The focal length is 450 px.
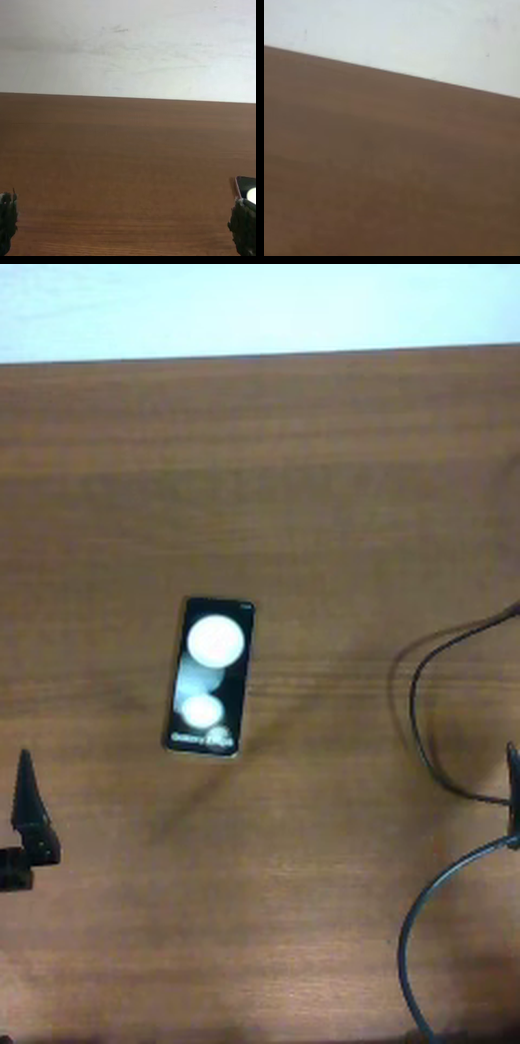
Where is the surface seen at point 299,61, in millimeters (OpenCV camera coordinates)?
(-125, -93, 673)

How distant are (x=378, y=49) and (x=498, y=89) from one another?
0.180m

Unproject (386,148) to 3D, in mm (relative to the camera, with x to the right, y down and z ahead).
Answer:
(-3, 22, 476)

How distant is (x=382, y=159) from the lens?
0.457 m

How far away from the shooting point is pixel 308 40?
27.06 inches

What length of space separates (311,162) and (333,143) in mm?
41

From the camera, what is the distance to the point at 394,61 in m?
0.654

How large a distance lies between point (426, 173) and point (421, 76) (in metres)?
0.240

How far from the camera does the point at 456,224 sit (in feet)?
1.225

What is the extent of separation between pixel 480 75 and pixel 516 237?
0.304 m

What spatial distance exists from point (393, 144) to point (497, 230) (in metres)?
0.161

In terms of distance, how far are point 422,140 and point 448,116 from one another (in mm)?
70

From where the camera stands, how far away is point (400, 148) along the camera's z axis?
47.7cm

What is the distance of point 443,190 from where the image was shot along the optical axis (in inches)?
16.34

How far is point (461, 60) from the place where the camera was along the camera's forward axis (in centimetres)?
61.6

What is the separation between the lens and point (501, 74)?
1.979 feet

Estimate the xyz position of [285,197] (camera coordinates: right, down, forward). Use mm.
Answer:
(-86, 59, 401)

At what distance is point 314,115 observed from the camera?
0.533m
